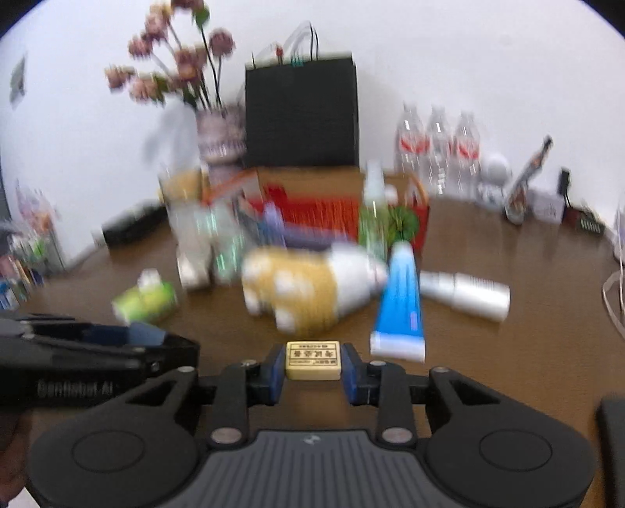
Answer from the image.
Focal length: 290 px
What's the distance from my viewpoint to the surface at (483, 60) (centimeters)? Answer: 43.4 cm.
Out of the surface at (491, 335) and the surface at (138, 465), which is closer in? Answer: The surface at (138, 465).
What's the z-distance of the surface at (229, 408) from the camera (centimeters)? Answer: 6.6 cm.
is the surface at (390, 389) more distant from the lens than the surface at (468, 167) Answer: No.
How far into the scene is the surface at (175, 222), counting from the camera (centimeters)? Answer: 24.9 cm.
